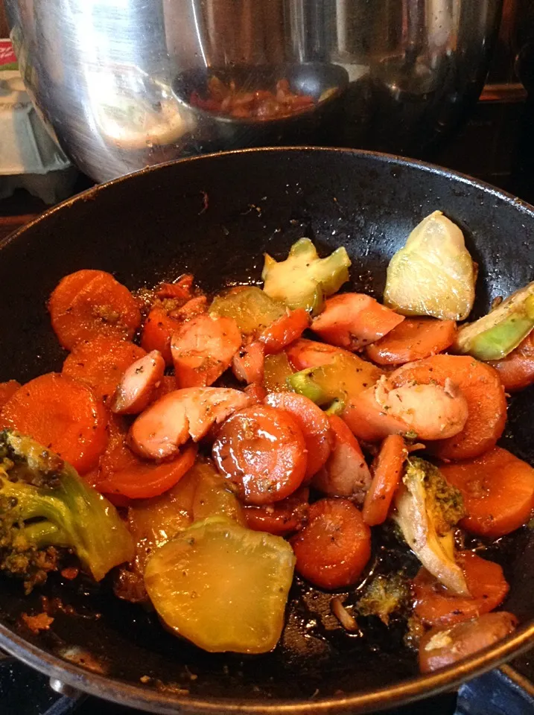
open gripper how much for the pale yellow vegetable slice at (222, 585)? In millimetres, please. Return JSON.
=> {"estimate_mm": 44}
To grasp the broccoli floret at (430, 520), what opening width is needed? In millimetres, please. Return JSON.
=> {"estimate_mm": 22}
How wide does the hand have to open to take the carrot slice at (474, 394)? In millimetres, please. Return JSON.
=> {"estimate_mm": 41}
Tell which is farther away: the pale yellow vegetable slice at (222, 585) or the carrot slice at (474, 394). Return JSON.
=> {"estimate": "carrot slice"}
